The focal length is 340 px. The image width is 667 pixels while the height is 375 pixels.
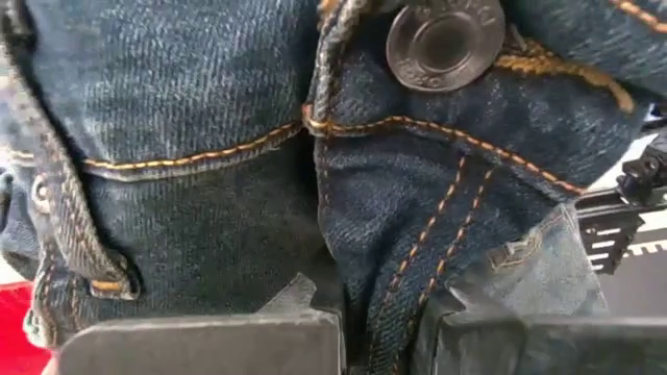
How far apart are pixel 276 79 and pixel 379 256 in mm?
46

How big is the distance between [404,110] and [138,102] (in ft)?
0.19

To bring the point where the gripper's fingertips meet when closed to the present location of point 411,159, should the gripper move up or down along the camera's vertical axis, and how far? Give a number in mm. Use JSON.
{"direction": "up", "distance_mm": 26}

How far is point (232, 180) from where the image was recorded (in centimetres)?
8.2

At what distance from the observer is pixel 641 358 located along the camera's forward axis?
3.5cm

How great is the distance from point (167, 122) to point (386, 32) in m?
0.05

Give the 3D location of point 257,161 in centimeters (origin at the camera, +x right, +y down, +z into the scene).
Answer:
(-1.9, -0.7, 8.2)

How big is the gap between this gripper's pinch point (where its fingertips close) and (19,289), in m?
0.72

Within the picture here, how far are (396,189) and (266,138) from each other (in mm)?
33

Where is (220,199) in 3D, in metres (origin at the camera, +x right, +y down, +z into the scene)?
(-0.029, 0.002, 0.083)

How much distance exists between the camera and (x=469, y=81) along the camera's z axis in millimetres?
70

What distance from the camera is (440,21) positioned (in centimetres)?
6.3

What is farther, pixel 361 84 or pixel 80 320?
pixel 80 320

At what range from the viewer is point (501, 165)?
7.2 centimetres

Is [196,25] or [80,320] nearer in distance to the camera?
[196,25]

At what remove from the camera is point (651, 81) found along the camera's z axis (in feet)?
0.21

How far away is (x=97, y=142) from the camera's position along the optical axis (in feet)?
0.26

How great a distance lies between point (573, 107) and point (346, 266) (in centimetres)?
5.7

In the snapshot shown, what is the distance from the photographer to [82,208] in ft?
0.28

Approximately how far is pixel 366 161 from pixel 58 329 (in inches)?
4.01

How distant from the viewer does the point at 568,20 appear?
0.06m

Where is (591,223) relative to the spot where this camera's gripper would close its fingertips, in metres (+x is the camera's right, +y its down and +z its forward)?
(0.551, 0.053, 0.626)

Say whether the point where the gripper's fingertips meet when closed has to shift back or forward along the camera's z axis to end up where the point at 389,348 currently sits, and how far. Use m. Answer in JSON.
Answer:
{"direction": "back", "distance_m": 0.035}

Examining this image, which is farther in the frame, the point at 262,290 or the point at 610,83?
the point at 262,290

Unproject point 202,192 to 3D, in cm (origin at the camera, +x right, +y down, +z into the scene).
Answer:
(-3.2, 0.0, 8.2)
